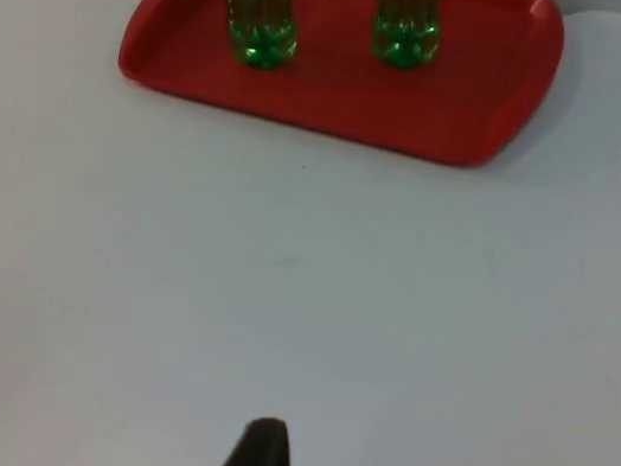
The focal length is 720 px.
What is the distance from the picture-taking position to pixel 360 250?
1.701 feet

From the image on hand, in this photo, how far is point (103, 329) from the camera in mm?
482

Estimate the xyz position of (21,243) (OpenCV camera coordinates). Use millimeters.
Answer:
(-212, 8, 539)

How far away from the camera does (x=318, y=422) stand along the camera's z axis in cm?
42.6

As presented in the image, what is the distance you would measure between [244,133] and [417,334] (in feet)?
0.805

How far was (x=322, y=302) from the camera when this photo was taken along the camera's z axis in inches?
19.20

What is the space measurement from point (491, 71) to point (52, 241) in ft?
1.305

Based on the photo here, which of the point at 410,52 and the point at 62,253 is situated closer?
the point at 62,253

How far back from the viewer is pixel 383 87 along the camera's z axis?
64.4 centimetres

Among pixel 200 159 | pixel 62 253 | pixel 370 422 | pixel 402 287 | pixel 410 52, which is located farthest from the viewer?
pixel 410 52

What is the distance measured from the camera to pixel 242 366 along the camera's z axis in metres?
0.455

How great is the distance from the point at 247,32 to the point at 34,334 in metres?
0.318

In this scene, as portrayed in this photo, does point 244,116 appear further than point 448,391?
Yes

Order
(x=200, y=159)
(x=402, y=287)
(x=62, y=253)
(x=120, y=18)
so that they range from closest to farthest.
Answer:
(x=402, y=287) < (x=62, y=253) < (x=200, y=159) < (x=120, y=18)

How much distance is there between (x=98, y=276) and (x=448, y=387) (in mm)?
254

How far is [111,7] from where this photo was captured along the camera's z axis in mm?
759

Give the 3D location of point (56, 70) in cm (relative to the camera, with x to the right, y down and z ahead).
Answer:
(-23.6, -15.0, 68.8)

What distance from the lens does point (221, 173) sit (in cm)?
58.1

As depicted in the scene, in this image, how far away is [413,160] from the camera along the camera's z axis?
1.909 feet

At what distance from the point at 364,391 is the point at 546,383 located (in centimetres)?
11.1

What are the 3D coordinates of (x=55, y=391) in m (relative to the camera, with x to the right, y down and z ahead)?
(-0.159, 0.099, 0.451)

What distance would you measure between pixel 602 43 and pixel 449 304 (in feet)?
1.132

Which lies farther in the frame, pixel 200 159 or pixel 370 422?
pixel 200 159
